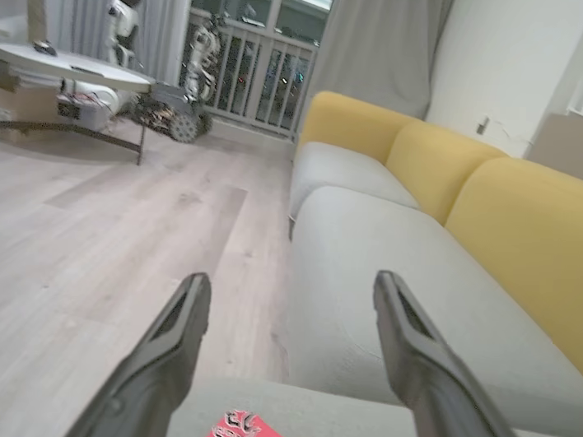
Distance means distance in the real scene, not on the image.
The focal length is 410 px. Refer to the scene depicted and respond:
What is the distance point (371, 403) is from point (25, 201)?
1535 millimetres

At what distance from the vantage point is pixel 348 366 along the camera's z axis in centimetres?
69.7

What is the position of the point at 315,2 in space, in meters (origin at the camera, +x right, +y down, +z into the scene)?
(0.211, -1.870, 3.538)

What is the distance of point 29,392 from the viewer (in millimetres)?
825

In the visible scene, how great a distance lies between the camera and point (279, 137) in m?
3.801

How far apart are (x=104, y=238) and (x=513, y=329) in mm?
1303

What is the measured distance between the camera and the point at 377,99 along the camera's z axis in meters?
3.351

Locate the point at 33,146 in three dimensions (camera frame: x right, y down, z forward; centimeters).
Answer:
(-135.4, -38.0, 213.4)

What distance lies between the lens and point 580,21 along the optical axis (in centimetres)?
172.4

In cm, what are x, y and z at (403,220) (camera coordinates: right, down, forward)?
(39.9, 1.0, 146.2)

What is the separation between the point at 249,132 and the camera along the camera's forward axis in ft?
11.995

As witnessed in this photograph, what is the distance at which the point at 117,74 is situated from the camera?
221.4 cm

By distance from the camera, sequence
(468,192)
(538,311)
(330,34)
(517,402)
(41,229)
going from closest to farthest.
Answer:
(517,402)
(538,311)
(41,229)
(468,192)
(330,34)

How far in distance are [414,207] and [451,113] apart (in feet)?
4.023

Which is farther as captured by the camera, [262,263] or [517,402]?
[262,263]

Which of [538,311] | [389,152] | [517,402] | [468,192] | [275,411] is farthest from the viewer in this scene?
[389,152]

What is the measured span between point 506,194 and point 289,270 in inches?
32.22

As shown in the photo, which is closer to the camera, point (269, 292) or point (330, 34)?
point (269, 292)

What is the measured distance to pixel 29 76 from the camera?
2111 millimetres

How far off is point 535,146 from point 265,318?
1.377 meters

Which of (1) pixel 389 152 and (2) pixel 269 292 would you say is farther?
(1) pixel 389 152

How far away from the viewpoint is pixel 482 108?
2.325 metres

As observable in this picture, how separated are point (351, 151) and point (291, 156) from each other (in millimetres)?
1138
